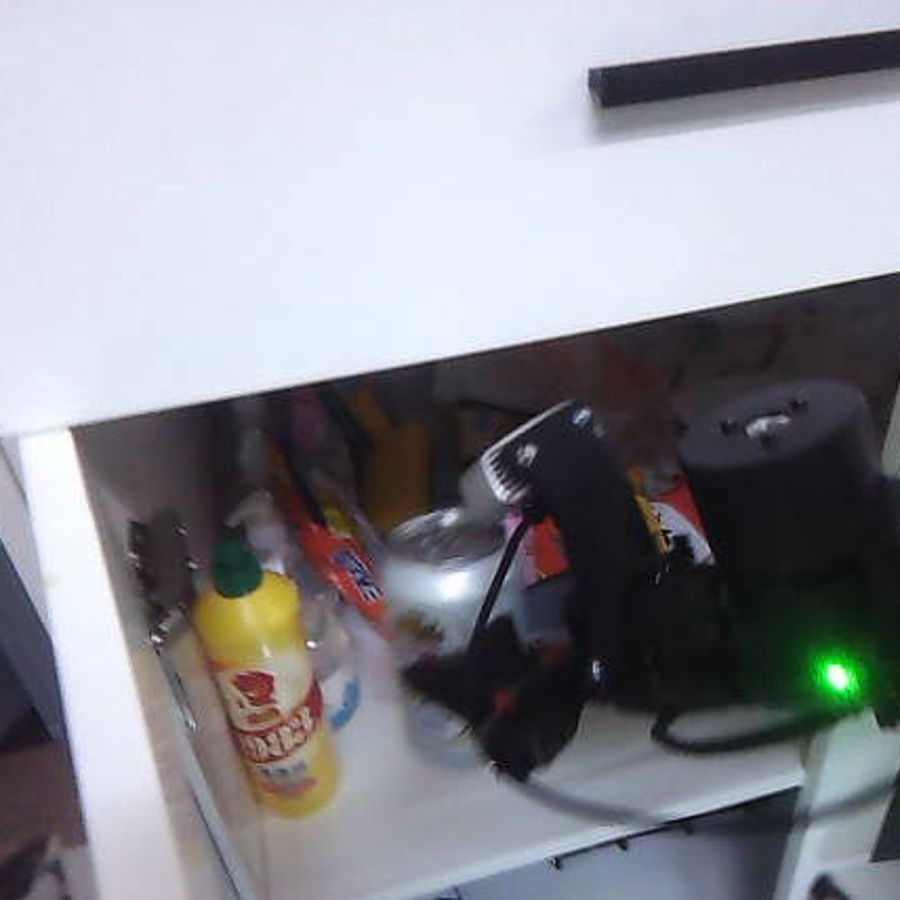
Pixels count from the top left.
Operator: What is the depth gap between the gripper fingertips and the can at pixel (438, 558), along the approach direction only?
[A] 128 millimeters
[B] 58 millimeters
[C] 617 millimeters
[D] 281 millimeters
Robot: [D] 281 millimeters
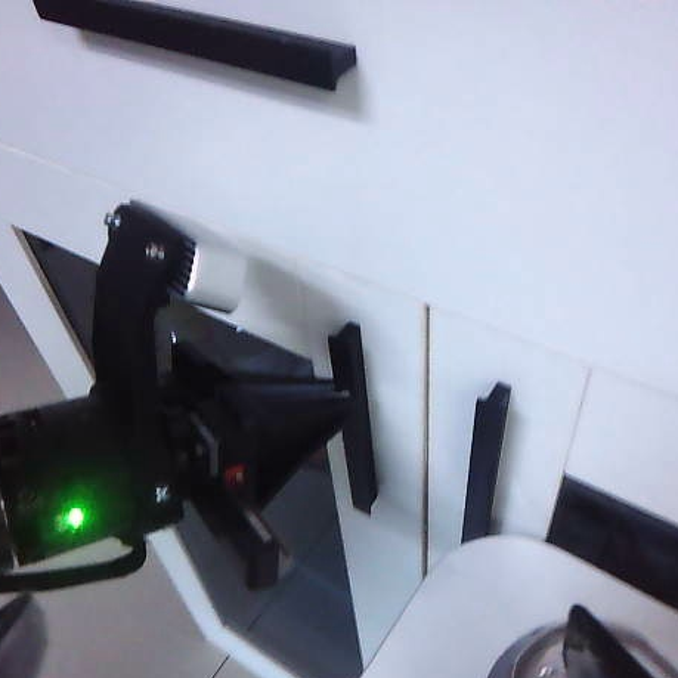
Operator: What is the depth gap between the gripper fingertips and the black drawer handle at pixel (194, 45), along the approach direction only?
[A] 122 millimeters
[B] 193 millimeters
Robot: [B] 193 millimeters
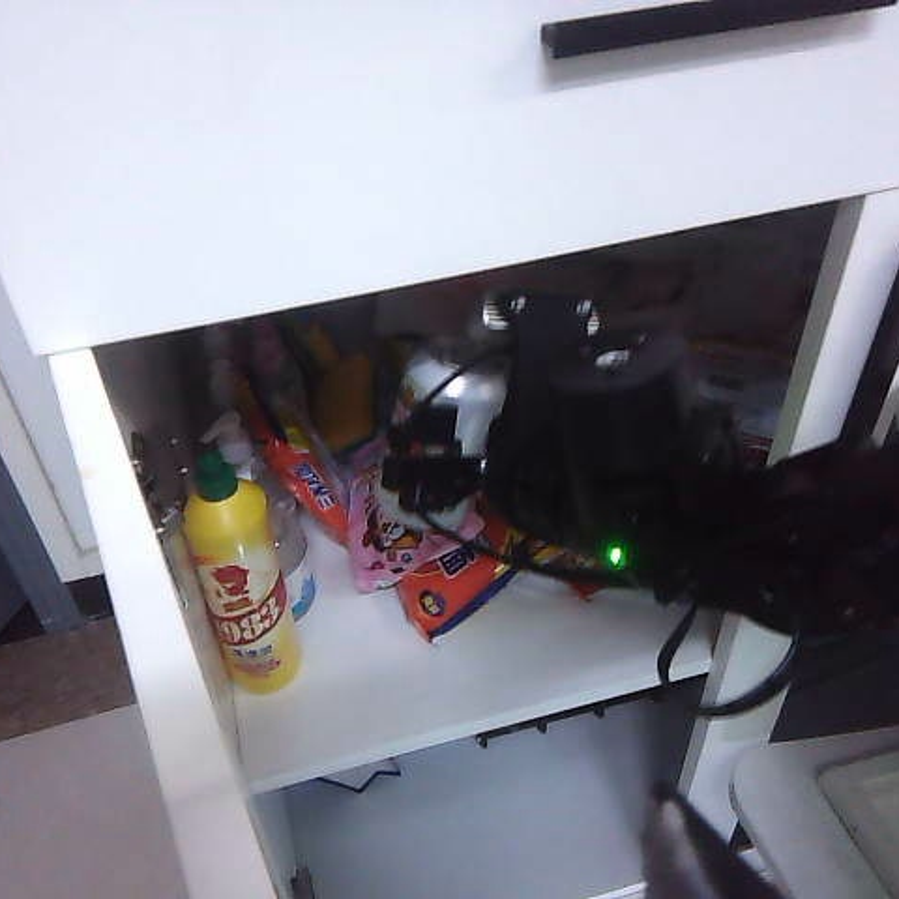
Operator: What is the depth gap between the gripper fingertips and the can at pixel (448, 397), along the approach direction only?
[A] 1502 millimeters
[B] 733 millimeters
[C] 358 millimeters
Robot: [C] 358 millimeters
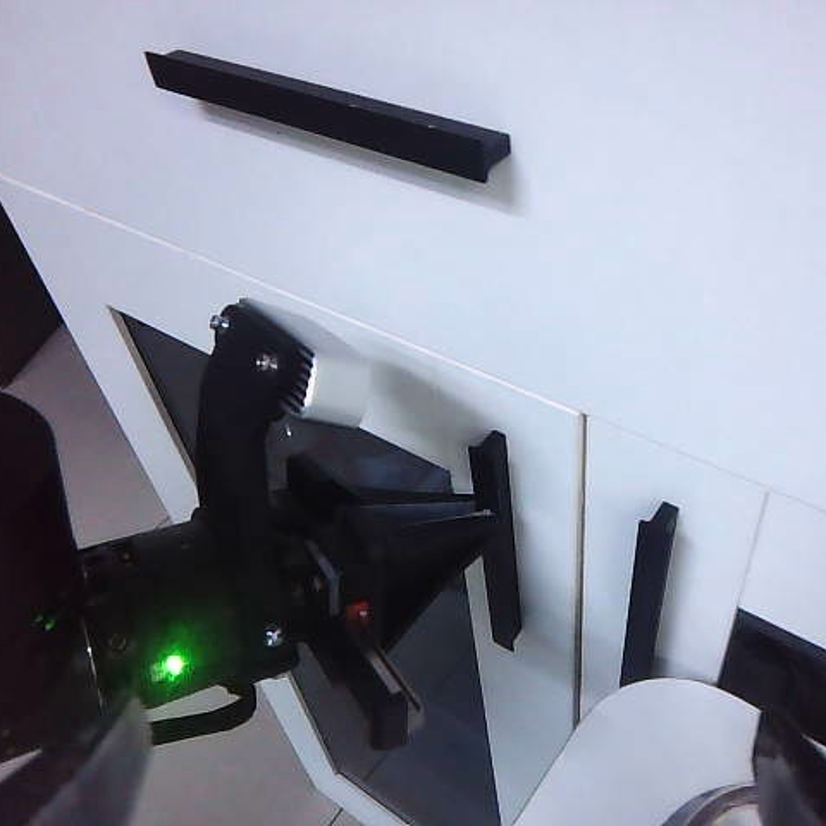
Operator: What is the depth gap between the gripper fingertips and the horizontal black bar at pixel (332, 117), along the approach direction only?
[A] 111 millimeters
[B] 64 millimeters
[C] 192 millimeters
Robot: [C] 192 millimeters
